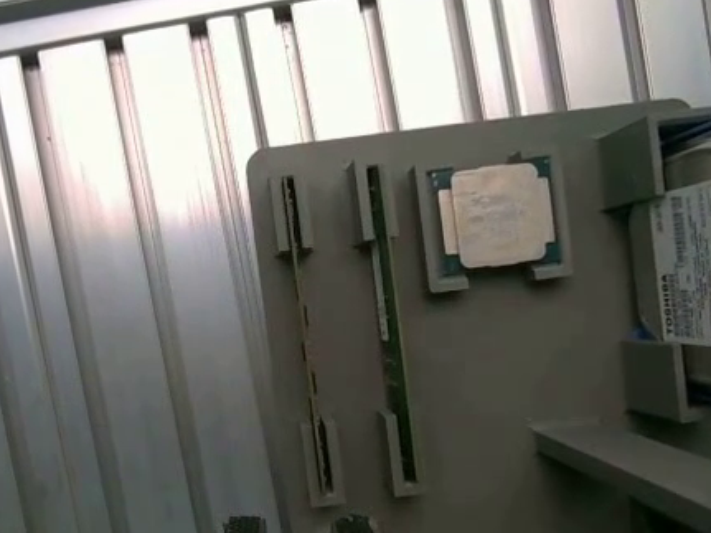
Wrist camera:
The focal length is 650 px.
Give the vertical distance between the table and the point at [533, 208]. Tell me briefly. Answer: Measured up from the table, the point at [533, 208] is at 2.1 centimetres.
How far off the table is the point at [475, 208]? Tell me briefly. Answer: Relative to the table, the height of the point at [475, 208] is 2.2 centimetres.
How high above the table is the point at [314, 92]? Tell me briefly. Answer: Relative to the table, the height of the point at [314, 92] is 0.0 centimetres.
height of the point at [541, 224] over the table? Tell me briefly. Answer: The point at [541, 224] is 2.1 centimetres above the table.
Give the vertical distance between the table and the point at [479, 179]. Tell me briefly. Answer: The point at [479, 179] is 2.2 centimetres above the table.
